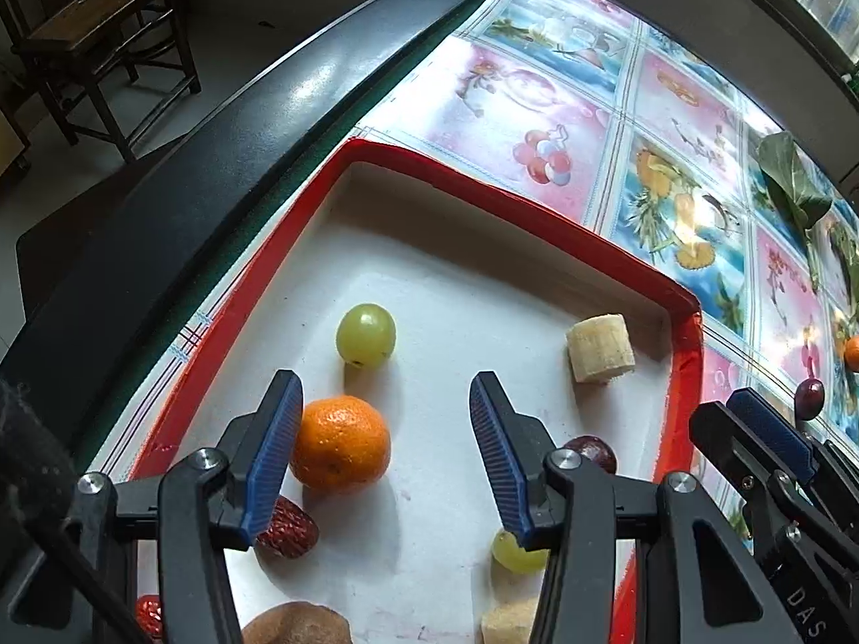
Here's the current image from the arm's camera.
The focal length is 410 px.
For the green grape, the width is 2.3cm.
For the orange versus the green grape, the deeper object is the green grape.
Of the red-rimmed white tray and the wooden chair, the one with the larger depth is the wooden chair.
